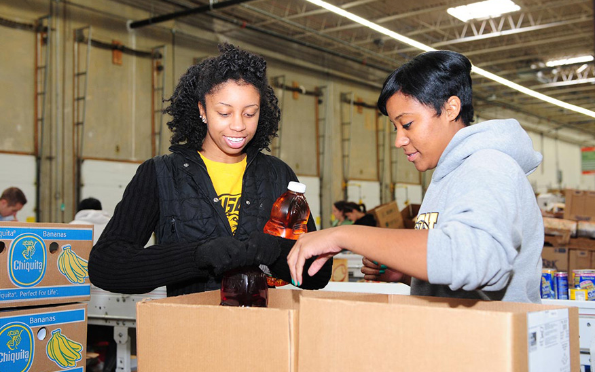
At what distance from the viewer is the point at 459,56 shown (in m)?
1.44

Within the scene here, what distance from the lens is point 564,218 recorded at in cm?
511

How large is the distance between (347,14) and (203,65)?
824cm

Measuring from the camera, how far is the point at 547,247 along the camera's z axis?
16.5 ft

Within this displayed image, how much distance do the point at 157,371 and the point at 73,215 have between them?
8.09m

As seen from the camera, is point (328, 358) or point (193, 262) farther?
point (193, 262)

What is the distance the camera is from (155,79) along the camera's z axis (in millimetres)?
10080

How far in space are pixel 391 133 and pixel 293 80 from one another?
4.17 m

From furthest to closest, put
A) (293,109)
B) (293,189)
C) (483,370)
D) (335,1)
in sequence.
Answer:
(293,109)
(335,1)
(293,189)
(483,370)

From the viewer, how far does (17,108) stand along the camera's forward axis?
8.25m

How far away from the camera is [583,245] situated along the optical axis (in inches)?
192

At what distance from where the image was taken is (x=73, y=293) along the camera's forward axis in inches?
94.3

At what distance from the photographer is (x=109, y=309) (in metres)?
3.73

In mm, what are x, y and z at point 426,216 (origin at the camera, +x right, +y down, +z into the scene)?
(305, 73, 1452)

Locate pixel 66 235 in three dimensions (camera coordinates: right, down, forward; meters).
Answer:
(-0.90, 0.19, 2.43)

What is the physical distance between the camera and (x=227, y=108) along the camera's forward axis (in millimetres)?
1634

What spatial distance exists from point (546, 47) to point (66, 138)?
34.1 feet

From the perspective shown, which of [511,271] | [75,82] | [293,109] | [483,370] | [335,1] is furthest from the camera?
[293,109]

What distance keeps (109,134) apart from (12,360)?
7532 mm

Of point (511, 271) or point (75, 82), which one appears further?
point (75, 82)

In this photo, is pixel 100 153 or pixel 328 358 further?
pixel 100 153

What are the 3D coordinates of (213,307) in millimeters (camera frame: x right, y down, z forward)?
(-146, 213, 1082)

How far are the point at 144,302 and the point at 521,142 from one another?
32.4 inches
